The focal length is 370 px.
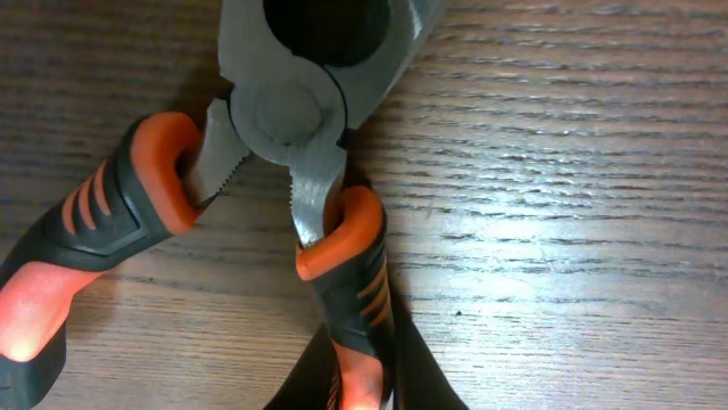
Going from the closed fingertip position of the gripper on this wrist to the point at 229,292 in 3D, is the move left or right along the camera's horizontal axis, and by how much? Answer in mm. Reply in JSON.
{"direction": "left", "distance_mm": 34}

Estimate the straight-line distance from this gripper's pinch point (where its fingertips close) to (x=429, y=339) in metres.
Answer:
0.02

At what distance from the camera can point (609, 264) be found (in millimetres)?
86

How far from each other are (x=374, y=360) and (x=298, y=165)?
0.05 metres

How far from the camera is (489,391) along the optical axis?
0.12 m

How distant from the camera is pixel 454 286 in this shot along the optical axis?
0.09m

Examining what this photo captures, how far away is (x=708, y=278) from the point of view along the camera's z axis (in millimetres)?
87

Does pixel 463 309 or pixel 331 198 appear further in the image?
pixel 463 309

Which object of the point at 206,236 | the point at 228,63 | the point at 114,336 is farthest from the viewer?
the point at 114,336

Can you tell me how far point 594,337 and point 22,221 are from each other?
14.6 centimetres

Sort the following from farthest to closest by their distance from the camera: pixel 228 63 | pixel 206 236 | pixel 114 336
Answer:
pixel 114 336 > pixel 206 236 > pixel 228 63

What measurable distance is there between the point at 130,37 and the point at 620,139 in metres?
0.09

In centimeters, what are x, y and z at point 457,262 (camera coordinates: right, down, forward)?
(2.3, 1.4, 8.7)

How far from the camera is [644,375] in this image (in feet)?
0.36

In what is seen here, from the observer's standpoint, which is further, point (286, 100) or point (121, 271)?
point (121, 271)

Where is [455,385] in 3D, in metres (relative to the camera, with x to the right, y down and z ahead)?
(0.029, 0.056, 0.114)

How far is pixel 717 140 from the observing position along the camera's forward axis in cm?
6.9

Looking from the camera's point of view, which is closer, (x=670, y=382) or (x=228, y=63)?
(x=228, y=63)

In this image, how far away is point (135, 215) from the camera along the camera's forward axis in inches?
2.62

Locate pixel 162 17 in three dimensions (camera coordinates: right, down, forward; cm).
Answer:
(-3.3, -3.1, 6.0)

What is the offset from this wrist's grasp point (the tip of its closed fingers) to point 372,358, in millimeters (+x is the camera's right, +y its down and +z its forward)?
(3, -1, -15)

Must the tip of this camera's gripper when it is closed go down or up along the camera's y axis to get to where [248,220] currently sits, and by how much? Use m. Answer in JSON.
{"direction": "up", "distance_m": 0.031}

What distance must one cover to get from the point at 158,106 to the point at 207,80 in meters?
0.01

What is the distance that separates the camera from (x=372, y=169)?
0.244 ft

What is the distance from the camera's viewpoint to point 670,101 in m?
0.07

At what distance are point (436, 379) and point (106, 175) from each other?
68mm

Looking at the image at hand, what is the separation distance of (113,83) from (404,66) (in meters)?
0.05
